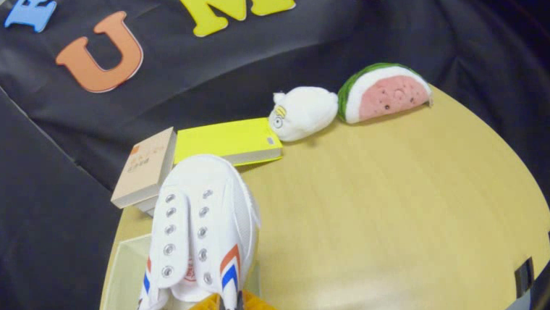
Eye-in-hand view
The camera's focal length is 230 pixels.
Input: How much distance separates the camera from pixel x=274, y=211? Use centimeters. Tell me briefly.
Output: The z-distance from the camera to pixel x=274, y=211 is 47.2 centimeters.
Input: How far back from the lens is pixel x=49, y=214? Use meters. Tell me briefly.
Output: The depth of pixel x=49, y=214 is 0.542 meters.
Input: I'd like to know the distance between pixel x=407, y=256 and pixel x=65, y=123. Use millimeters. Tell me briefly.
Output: A string stretched from pixel x=407, y=256 to pixel x=65, y=123 would measure 1203 millimeters.
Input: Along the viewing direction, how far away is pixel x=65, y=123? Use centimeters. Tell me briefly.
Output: The distance between the lens and pixel x=65, y=123 is 67.7 centimeters.
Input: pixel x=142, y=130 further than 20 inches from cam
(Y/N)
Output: Y
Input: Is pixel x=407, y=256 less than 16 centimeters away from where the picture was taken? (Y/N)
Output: N
